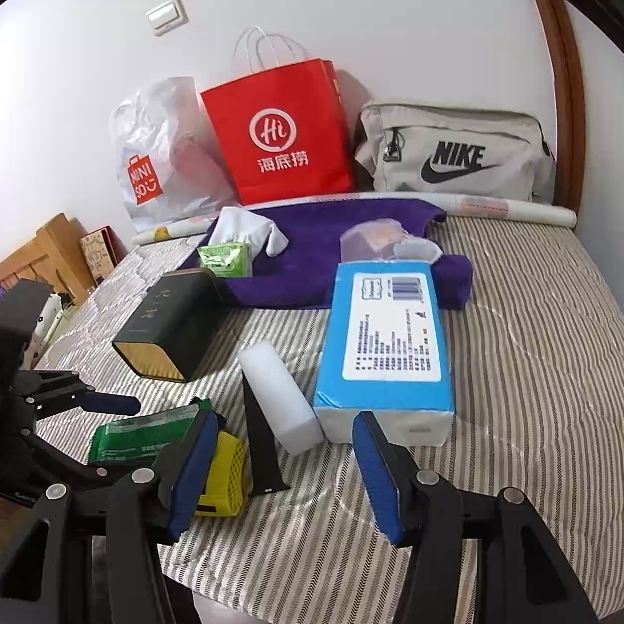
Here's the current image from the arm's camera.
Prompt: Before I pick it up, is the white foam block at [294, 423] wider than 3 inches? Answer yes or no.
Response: No.

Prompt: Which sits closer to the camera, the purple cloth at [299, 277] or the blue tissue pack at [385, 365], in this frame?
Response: The blue tissue pack.

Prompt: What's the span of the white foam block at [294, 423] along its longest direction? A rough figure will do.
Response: 9 centimeters.

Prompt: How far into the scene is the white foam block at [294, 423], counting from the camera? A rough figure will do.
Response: 19 centimeters.

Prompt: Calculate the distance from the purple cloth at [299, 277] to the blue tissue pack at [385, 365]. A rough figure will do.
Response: 16 centimeters.

